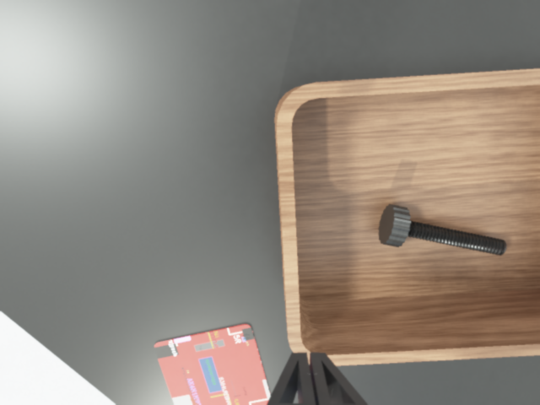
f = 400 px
How big a vertical shift, in the gripper frame, aims the gripper at the tray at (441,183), in millimetres? A rough figure will do. Answer in JSON. Positive means up. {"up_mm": 31}
Could you estimate how far the bolt is from the camera, in millimetres? A rough figure will do. Answer in JSON. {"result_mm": 176}
Would you say the card is less than 300 mm from the gripper's fingertips? Answer in JSON. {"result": true}
need to line up on the bolt, how much each way
In millimetres, please. A rough figure will do. Answer in JSON. Use signs: + is right and up. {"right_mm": 48, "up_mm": 15}
How far should I advance the hand so its fingertips are level with the tray, in millimetres? A rough figure will do. Answer in JSON. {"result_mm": 94}
The tray on the left side of the tool? Answer in JSON. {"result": false}
alignment move for the spot at (280,114), in millimetres? A rough figure will do. Answer in JSON. Use signs: + is right and up. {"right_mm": -7, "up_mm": 64}
what's the side-to-side gap from the fingers to the spot at (532,120)
In millimetres, please. A rough figure will do. Answer in JSON. Positive means right. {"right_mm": 109}
